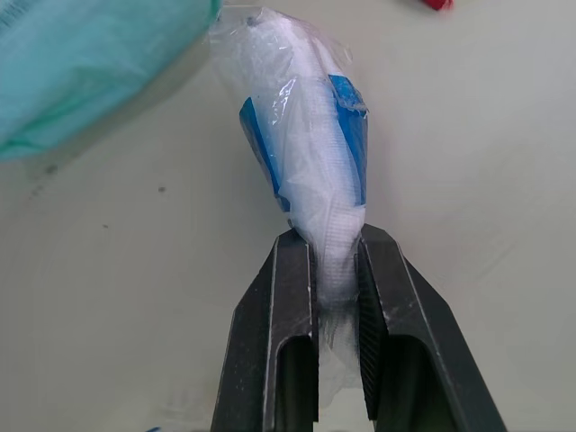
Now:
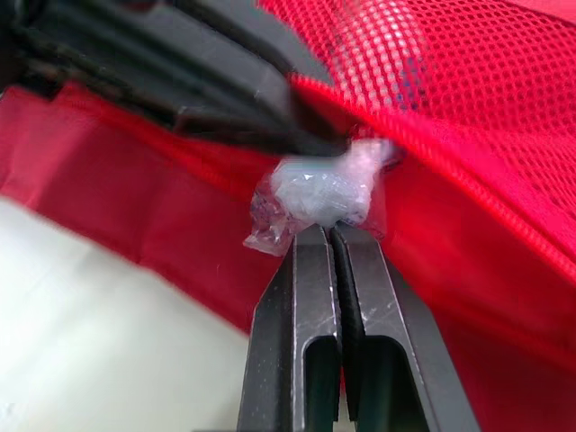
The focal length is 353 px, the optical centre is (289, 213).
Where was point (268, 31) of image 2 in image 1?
out of view
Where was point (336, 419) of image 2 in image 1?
on the gripper
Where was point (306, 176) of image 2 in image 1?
moved
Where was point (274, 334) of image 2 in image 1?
on the gripper
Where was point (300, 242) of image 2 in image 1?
on the gripper
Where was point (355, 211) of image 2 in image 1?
moved
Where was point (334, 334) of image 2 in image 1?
on the gripper
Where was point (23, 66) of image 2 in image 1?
out of view
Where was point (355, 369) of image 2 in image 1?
on the gripper
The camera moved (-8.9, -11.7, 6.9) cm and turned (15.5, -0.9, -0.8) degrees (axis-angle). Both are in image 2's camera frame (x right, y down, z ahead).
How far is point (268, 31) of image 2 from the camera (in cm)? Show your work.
Same point in image 1: out of view, so can't triangulate
Depth by eye ≈ 7.4 cm
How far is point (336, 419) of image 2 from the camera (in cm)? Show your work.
Same point in image 1: it moves with the camera, so can't triangulate
Depth by eye ≈ 5.9 cm
